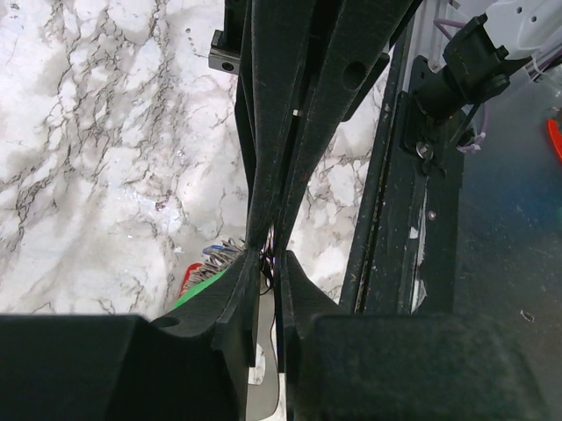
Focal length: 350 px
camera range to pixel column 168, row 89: 37.1 centimeters
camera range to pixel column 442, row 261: 44.2 centimeters
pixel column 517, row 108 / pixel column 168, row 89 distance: 62.7 centimeters
